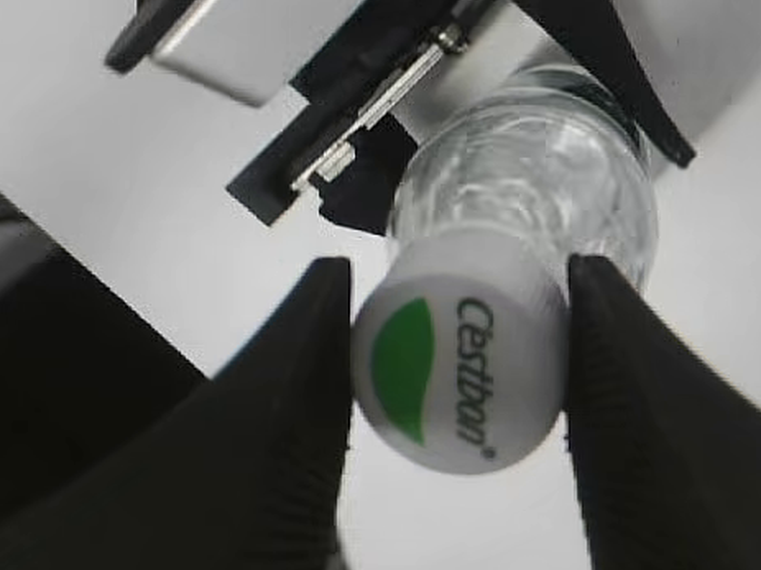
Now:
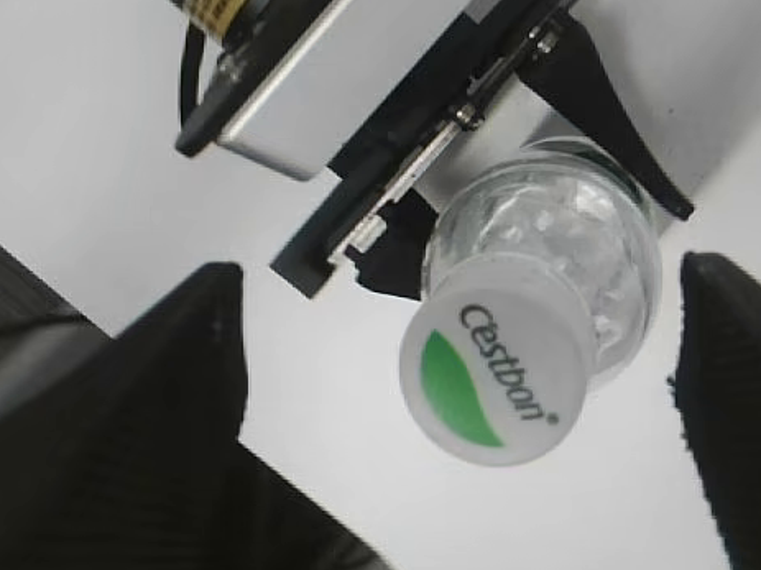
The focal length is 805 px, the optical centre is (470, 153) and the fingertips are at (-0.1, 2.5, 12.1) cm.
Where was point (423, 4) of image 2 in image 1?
out of view
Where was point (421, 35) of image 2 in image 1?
out of view
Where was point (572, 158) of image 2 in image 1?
[565, 96]
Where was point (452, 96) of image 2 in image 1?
[435, 15]
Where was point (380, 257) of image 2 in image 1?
[347, 188]
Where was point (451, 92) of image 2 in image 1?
[434, 11]
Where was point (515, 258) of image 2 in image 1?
[491, 230]
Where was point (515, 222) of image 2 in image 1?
[495, 176]
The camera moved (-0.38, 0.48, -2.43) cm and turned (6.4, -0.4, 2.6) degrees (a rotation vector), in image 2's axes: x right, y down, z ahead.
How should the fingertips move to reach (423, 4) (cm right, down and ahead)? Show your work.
In image 1: out of view, so can't triangulate
Depth by eye ≈ 16.7 cm
Right of the camera = (x - centre x) × depth / focal length = (423 - 470) × 16.7 / 805 = -1.0 cm
Down from the camera = (y - centre y) × depth / focal length = (4 - 153) × 16.7 / 805 = -3.1 cm
From the fingertips = (right, down, depth) - fingertips = (-1.0, -3.1, 16.7) - (-0.1, 2.5, 12.1) = (-0.9, -5.6, 4.6) cm
Would the fingertips close on that exact spot? no
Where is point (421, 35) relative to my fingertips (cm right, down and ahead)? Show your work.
In image 1: out of view, so can't triangulate
Depth by eye ≈ 17.0 cm
Right of the camera = (x - centre x) × depth / focal length = (421 - 470) × 17.0 / 805 = -1.0 cm
Down from the camera = (y - centre y) × depth / focal length = (35 - 153) × 17.0 / 805 = -2.5 cm
From the fingertips = (right, down, depth) - fingertips = (-1.0, -2.5, 17.0) - (-0.1, 2.5, 12.1) = (-0.9, -5.0, 4.9) cm
Would the fingertips close on that exact spot? no
